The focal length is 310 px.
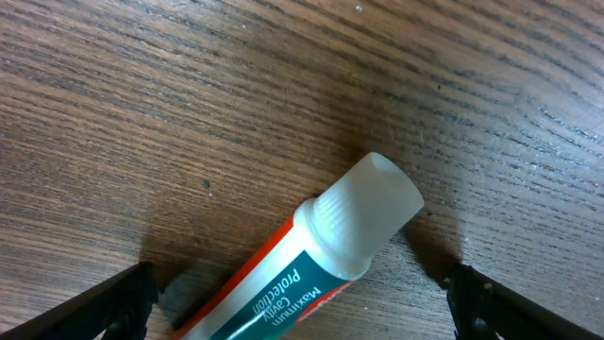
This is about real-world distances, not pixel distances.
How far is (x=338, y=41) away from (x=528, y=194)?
2.65 inches

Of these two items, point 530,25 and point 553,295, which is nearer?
point 530,25

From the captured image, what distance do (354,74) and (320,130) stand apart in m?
0.01

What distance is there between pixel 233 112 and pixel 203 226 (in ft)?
0.12

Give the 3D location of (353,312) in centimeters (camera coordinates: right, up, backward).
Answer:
(1.7, -4.9, -10.6)

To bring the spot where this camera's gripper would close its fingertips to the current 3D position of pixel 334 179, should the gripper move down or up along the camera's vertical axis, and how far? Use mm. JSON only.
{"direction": "up", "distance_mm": 31}

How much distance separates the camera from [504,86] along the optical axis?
7.0 centimetres

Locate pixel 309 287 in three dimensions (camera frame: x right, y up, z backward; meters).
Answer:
(0.001, -0.027, -0.071)

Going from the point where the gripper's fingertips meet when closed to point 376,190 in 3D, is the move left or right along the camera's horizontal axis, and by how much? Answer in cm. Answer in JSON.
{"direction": "right", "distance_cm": 1.7}

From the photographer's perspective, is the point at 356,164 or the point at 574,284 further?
the point at 574,284

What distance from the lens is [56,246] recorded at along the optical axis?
0.09 m

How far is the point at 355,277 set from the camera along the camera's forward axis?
0.07m

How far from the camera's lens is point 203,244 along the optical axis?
92mm

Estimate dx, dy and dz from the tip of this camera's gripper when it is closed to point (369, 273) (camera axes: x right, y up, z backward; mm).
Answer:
(22, 1, -2)

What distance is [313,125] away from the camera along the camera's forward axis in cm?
7.5

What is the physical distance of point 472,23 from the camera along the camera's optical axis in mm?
64

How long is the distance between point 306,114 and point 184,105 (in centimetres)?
2.9

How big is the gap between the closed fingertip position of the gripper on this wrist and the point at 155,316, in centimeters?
5.5

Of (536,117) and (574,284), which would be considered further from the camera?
(574,284)

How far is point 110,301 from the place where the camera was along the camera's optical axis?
2.92 inches

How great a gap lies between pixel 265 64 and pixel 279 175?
1.10 inches

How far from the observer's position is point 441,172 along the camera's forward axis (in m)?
0.08

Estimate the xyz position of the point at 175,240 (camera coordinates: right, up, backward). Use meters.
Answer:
(-0.038, -0.021, -0.091)

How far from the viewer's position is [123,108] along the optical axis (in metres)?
0.07

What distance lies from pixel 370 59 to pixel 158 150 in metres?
0.06
